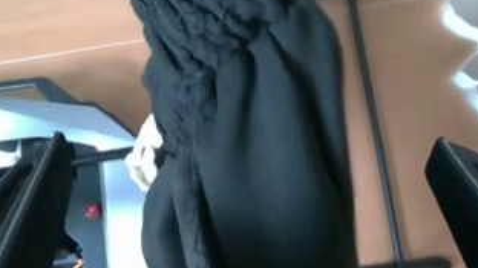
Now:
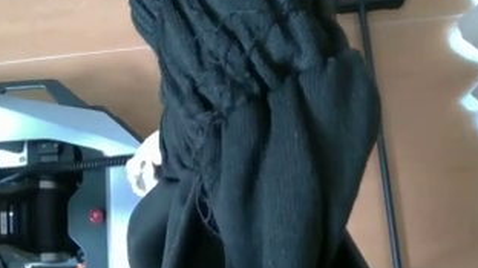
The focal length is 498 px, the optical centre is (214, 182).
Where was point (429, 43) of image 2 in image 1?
[420, 22]
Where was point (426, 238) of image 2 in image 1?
[424, 218]
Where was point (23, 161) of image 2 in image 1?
[17, 160]
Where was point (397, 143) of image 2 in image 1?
[392, 125]
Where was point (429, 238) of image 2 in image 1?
[427, 217]
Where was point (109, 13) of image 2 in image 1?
[97, 8]
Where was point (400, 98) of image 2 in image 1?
[392, 79]
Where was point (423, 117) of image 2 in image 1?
[416, 97]
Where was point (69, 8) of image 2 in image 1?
[57, 6]
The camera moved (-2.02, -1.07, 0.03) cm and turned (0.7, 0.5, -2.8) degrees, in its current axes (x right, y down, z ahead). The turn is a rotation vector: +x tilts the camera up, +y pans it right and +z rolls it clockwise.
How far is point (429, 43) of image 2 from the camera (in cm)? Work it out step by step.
In image 1: (420, 22)
Lens distortion: small
With the camera's turn undone = (420, 22) rotated by (-0.7, -0.5, 2.8) degrees = (422, 39)
Shift in x = 422 - 429 = -7 px, too small to triangulate
Depth by eye ≈ 122.4 cm
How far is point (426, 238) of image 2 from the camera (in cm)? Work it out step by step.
In image 1: (424, 218)
Lens distortion: small
With the camera's turn undone = (424, 218) rotated by (-0.7, -0.5, 2.8) degrees = (417, 234)
Shift in x = 417 - 426 = -9 px, too small to triangulate
Depth by eye ≈ 117.8 cm
